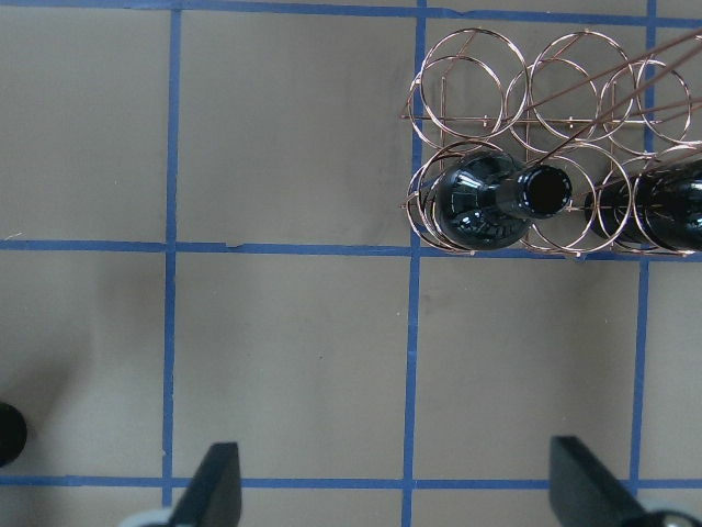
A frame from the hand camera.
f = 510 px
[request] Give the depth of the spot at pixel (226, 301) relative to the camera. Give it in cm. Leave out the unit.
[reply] 51.1
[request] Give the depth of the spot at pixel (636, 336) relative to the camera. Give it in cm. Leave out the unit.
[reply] 52.6
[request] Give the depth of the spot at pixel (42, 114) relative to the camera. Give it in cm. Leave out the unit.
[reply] 49.9
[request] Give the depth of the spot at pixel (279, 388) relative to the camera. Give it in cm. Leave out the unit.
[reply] 51.6
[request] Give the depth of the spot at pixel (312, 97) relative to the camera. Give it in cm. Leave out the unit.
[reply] 50.7
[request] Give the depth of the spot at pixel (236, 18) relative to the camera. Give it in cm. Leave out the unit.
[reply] 50.2
